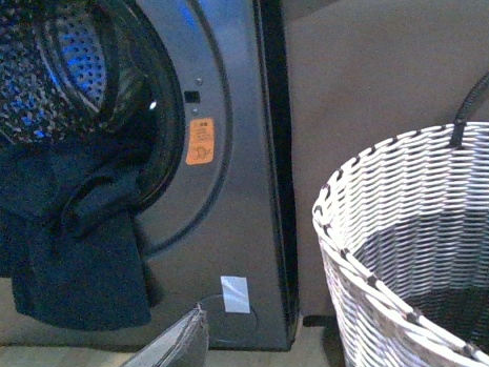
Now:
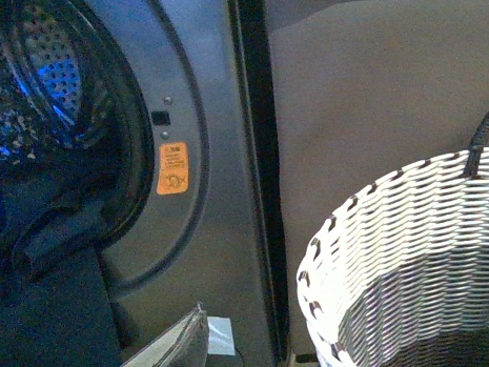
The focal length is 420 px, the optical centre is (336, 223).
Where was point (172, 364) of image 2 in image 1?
on the gripper
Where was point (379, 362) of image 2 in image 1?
hidden
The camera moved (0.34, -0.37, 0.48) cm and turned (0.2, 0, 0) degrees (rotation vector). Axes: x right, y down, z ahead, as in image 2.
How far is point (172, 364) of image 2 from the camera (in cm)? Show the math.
In image 1: it moves with the camera, so can't triangulate
Depth: about 8.0 cm
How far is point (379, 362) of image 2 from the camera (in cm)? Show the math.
In image 1: hidden, so can't triangulate
Depth: about 50.1 cm
